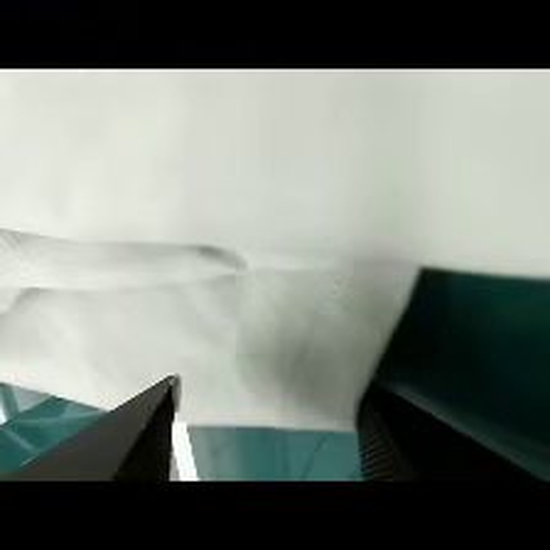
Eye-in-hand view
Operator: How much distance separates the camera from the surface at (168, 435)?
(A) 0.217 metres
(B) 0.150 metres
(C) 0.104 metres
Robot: (B) 0.150 metres
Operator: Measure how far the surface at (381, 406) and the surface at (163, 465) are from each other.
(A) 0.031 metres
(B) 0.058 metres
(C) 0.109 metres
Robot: (B) 0.058 metres
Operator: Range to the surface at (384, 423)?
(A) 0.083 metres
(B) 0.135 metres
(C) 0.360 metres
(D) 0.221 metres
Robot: (B) 0.135 metres
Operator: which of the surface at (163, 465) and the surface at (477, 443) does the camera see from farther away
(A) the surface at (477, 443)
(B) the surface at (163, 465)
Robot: (B) the surface at (163, 465)
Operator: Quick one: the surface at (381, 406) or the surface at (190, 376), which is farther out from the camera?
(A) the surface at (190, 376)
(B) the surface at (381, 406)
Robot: (A) the surface at (190, 376)
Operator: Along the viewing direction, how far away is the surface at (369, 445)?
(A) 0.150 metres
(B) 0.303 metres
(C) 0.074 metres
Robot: (A) 0.150 metres
